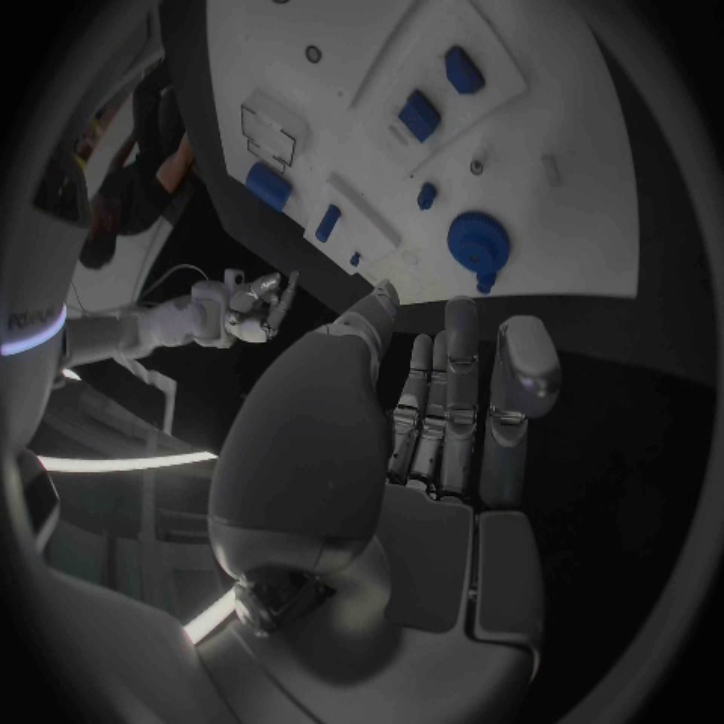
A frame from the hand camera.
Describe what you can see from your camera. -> A robotic hand reaches toward a white table holding several blue parts, with another robot hand to the left and a person in dark clothing in the background.
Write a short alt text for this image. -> Fisheye view of a robotic hand beside a white table scattered with blue parts.
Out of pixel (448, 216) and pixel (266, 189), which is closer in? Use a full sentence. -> Of pixel (448, 216) and pixel (266, 189), nearest the camera position is pixel (448, 216).
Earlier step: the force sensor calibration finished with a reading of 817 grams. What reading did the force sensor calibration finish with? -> The calibration finished with a reading of 817 grams.
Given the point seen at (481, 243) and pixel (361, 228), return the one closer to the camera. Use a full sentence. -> When the point seen at (481, 243) and pixel (361, 228) are compared by distance to the camera, the closer is the point seen at (481, 243).
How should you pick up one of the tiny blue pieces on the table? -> Gently, with a fingertip pinch.
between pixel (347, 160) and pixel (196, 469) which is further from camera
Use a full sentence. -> Between pixel (347, 160) and pixel (196, 469), the one lying at greater depth is pixel (196, 469).
